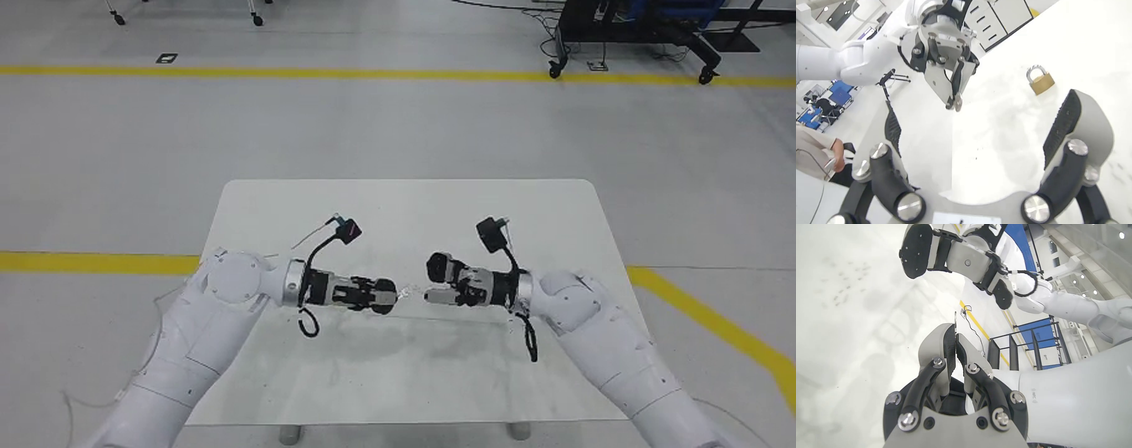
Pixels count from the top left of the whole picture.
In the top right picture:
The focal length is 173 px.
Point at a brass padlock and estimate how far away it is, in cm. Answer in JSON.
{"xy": [1040, 80], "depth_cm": 33.4}
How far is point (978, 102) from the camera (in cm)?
47.1
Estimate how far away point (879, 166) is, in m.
0.073
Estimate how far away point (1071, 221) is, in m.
0.186
